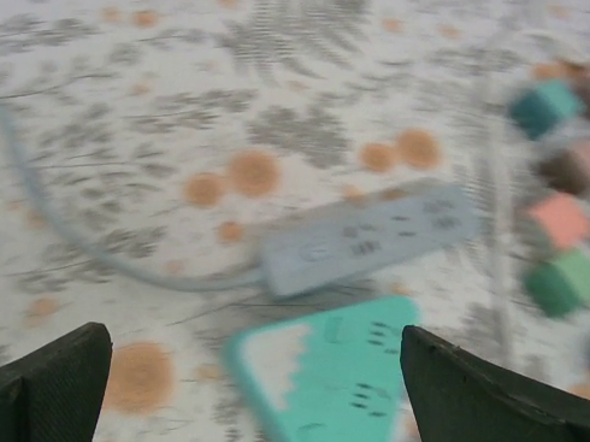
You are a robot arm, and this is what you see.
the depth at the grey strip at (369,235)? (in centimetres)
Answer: 33.6 cm
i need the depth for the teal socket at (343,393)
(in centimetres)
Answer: 29.0 cm
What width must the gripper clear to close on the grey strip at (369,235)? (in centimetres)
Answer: 4.6 cm
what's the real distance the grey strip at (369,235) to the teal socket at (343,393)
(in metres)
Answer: 0.114 m
